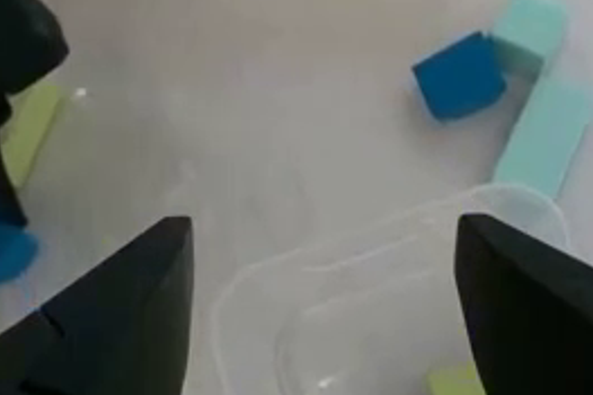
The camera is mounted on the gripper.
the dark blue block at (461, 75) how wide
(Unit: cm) 3.9
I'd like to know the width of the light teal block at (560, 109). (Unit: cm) 3.0
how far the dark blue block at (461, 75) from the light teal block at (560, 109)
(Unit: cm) 4.9
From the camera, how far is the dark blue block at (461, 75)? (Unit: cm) 35.7
